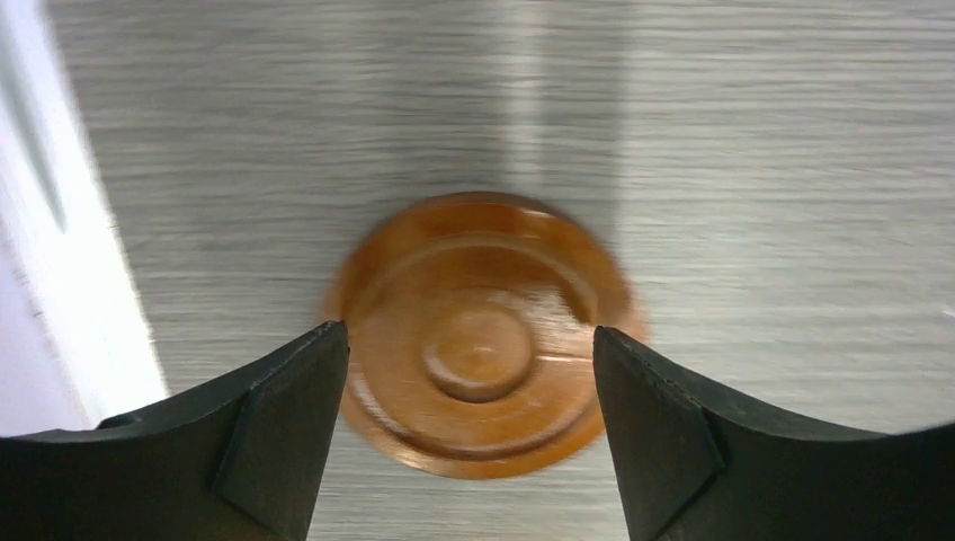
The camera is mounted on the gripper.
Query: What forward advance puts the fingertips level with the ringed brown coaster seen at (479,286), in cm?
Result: 1.4 cm.
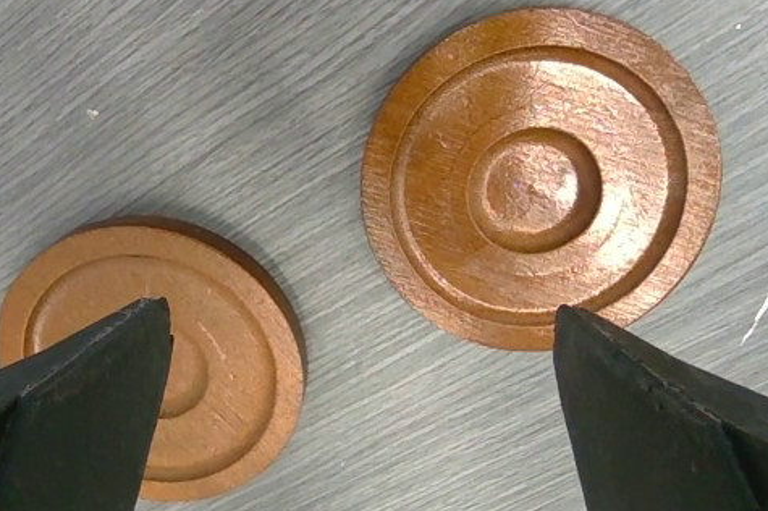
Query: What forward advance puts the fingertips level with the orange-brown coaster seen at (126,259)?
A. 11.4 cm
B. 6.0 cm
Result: B
